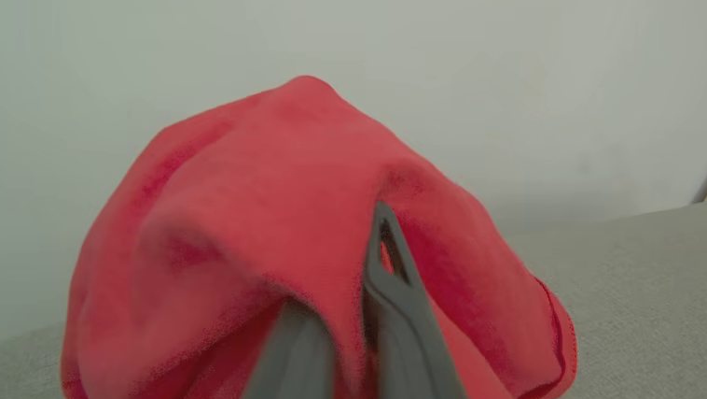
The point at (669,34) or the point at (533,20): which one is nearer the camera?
The point at (533,20) is nearer.
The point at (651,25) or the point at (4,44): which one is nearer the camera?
The point at (4,44) is nearer.
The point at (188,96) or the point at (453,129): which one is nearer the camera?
The point at (188,96) is nearer.
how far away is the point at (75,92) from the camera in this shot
Estimated at 39.0 cm.
